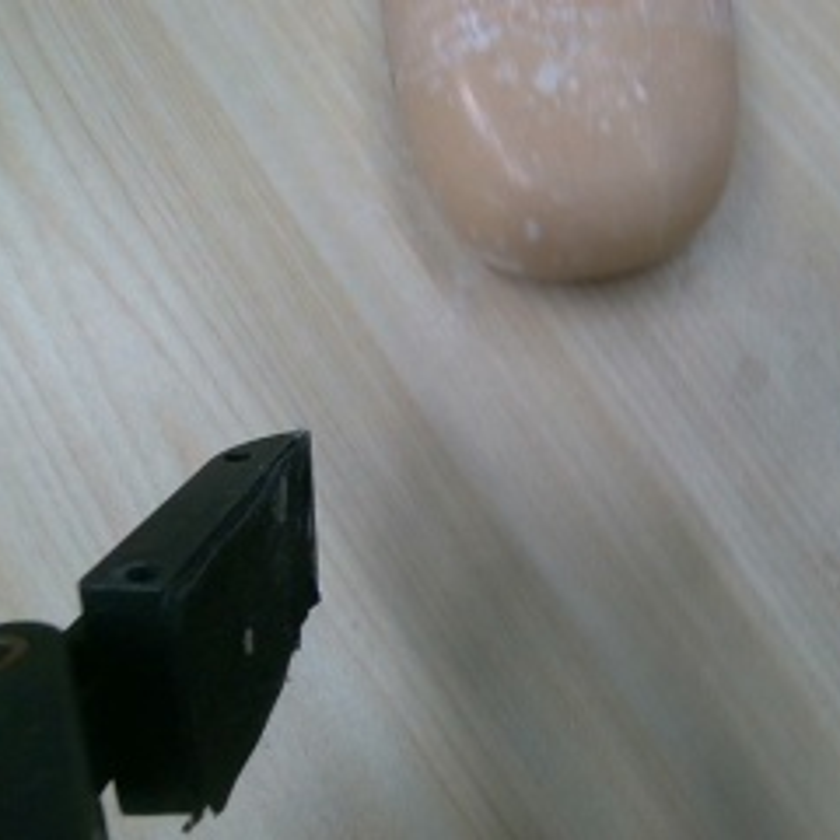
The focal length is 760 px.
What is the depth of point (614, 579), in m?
0.14
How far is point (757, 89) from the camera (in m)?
0.14
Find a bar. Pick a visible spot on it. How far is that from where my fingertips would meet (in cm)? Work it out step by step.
Where the fingertips would meet: pixel (573, 463), depth ≈ 11.2 cm
Bar: pixel (561, 120), depth ≈ 11.6 cm
Forward = object depth - fingertip depth = 11.6 - 11.2 = 0.4 cm
Right of the fingertips ≈ -0.1 cm
Down from the fingertips ≈ -5.2 cm
Total distance = √(forward² + right² + down²) = √(0.4² + (-0.1)² + (-5.2)²) = 5.2 cm
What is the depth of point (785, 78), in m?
0.15
